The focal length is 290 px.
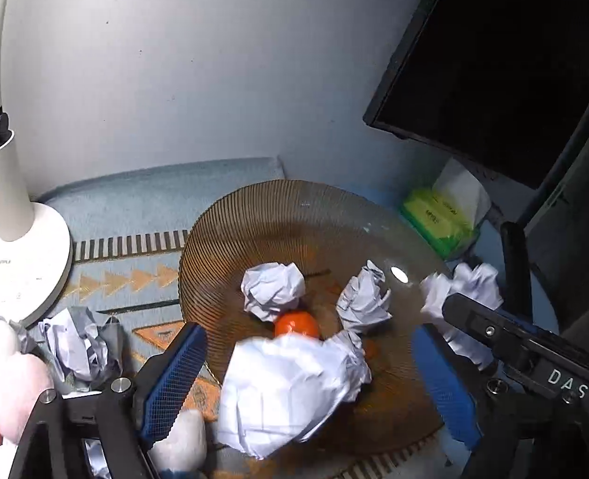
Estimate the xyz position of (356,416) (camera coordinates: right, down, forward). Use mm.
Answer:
(48, 139, 193)

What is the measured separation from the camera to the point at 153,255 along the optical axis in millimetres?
268

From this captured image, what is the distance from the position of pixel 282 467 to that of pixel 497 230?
1.716ft

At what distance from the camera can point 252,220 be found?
28.6 centimetres

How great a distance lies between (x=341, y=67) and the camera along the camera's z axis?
32.5 centimetres

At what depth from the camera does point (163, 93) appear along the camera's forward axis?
0.259 meters

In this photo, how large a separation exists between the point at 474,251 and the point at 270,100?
1.465ft

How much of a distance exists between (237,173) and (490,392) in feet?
1.183

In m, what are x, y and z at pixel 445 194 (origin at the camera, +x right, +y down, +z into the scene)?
(0.280, -0.086, 0.485)

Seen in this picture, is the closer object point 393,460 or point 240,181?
point 393,460

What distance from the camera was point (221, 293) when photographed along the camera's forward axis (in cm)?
24.4

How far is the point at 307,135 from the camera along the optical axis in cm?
38.9

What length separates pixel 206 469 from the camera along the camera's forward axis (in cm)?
15.0

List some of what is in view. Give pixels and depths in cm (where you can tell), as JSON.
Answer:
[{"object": "large paper wad", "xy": [291, 385]}, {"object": "white desk lamp", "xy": [9, 258]}, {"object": "dark monitor", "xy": [498, 75], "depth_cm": 27.0}, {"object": "green tissue pack", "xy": [442, 220], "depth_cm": 45.5}, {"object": "tangerine", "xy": [296, 324], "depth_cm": 22.9}]

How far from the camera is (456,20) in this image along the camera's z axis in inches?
7.75

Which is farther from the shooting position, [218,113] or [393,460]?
[218,113]

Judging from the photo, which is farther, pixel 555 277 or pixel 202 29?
pixel 555 277

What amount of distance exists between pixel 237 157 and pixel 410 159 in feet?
1.124
